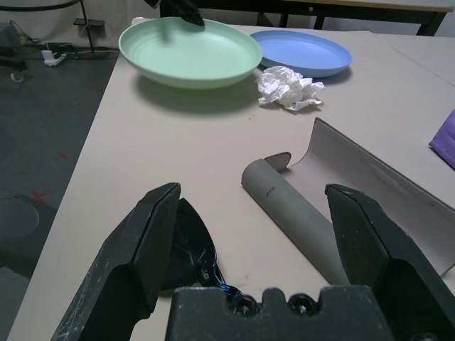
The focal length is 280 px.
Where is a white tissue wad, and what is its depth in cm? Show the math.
Location: (281, 85)
Endpoints: (258, 83), (316, 93)
Span in the image = sqrt((316 - 258)^2 + (93 - 83)^2) = 59 px
Actual span ≈ 8.0 cm
Depth = focal length * actual span / span in the image = 280 * 8.0 / 59 = 38.0 cm
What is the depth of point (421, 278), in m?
0.069
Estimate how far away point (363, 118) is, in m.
0.378
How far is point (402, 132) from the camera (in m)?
0.362
